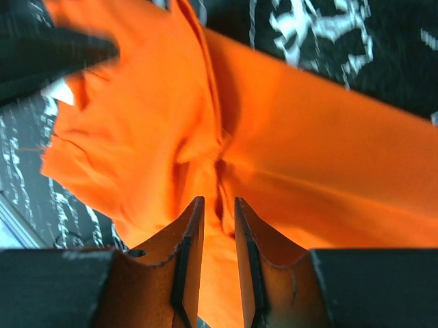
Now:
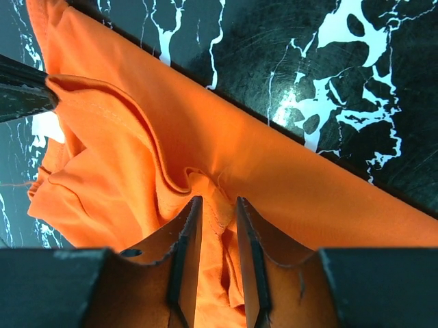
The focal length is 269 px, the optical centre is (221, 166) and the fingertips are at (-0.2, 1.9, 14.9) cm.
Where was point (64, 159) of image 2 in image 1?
[75, 119]
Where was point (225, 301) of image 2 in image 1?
[220, 229]
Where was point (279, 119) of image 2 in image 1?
[263, 42]
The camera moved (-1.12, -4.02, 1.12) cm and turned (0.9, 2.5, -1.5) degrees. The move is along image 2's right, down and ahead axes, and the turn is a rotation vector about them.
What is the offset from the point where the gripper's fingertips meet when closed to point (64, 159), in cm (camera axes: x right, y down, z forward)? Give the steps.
Same point in image 1: (75, 119)
Lens distortion: small
With the camera's turn undone = (75, 119) rotated by (-0.9, -2.5, 1.5) degrees = (61, 118)
Disparity in y = 118 − 159 = -41 px
Pixels from centre = 118 − 166 = -48 px
Depth = (focal length × move down − pixels from centre × move ahead) ÷ disparity = (269 × (-4.02) − (-48) × 1.12) ÷ (-41) = (-1081.38 − (-53.76)) ÷ (-41) = -1027.62 ÷ (-41) = 25.1 cm
Right of the camera ≈ -14.8 cm
Down from the camera ≈ -0.7 cm
Offset = (right, down, depth) − fingertips = (-14.8, -0.7, 25.1) − (-0.2, 1.9, 14.9) = (-14.6, -2.6, 10.2) cm
Would closing now pinch that exact spot? no
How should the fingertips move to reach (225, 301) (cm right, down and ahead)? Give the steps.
Same point in image 1: (220, 229)
Lens distortion: small
With the camera's turn undone = (220, 229) rotated by (-0.9, -2.5, 1.5) degrees = (207, 233)
Disparity in y = 233 − 301 = -68 px
Pixels from centre = 233 − 166 = 67 px
Depth = (focal length × move down − pixels from centre × move ahead) ÷ disparity = (269 × (-4.02) − 67 × 1.12) ÷ (-68) = (-1081.38 − 75.04) ÷ (-68) = -1156.42 ÷ (-68) = 17.0 cm
Right of the camera = (x − centre x) × depth ÷ focal length = (225 − 221) × 17.0 ÷ 269 = 0.3 cm
Down from the camera = (y − centre y) × depth ÷ focal length = (301 − 166) × 17.0 ÷ 269 = 8.5 cm
Offset = (right, down, depth) − fingertips = (0.3, 8.5, 17.0) − (-0.2, 1.9, 14.9) = (0.5, 6.6, 2.1) cm
Would closing now pinch that exact spot? no
